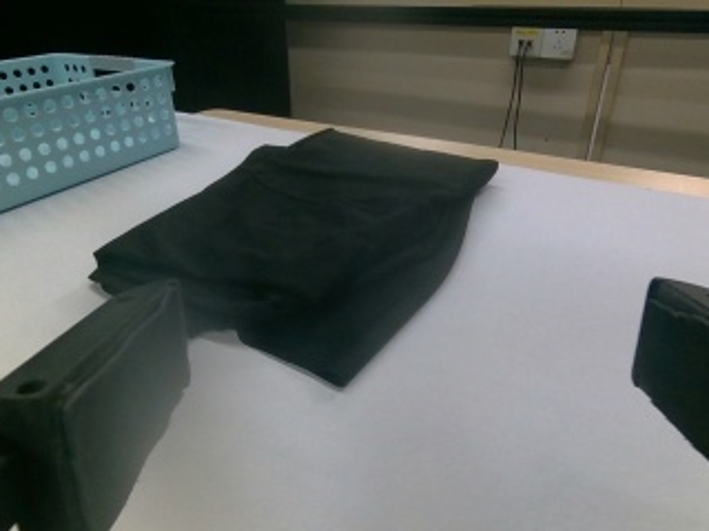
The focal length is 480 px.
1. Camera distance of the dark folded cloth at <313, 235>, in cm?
28.2 centimetres
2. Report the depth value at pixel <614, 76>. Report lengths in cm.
128.2 centimetres
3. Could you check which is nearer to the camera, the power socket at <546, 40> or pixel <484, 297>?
Pixel <484, 297>
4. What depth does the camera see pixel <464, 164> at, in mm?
367 millimetres
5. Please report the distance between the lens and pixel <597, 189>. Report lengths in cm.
37.4 centimetres
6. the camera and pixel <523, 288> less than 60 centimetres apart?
Yes
